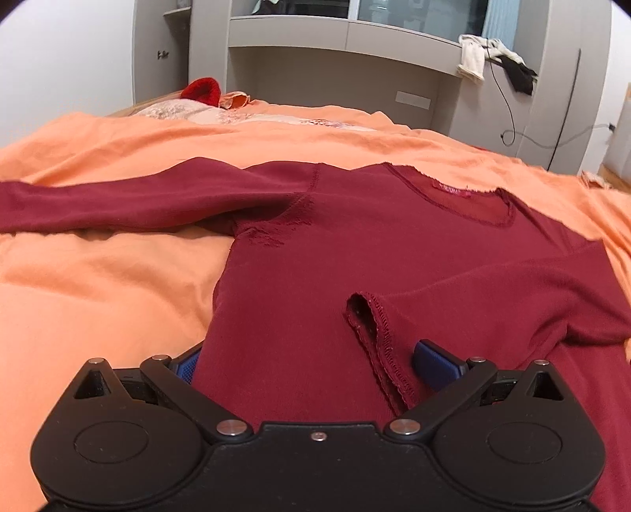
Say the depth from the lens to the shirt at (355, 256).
23.4 cm.
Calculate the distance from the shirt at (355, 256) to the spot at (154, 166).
29.8 cm.
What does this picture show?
A dark red long-sleeved top is laid out on a bed with orange bedding, with black gripper jaws in the foreground and grey furniture behind.
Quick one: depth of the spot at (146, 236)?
21.3 cm.
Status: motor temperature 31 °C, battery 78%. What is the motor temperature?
The motor temperature is 31 °C.
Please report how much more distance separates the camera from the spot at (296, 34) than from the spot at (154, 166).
92.0 cm.
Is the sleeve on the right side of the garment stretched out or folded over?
Folded over the front
